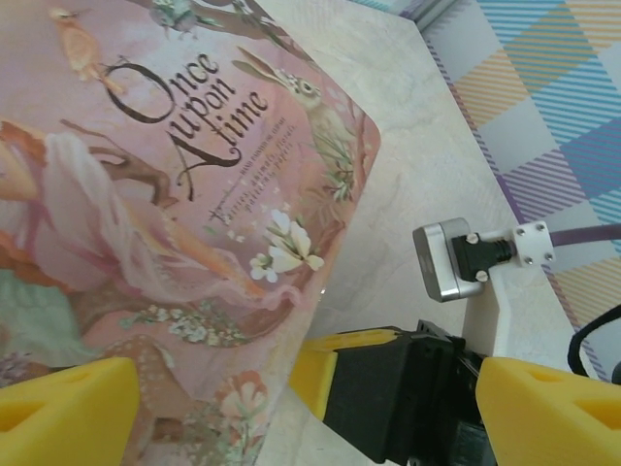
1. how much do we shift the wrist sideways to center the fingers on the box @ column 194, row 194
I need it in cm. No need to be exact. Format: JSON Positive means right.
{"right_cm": -4}
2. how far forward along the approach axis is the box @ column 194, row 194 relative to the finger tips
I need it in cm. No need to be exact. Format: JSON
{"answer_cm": 7}
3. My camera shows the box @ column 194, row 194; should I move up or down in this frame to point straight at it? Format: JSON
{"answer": "up"}
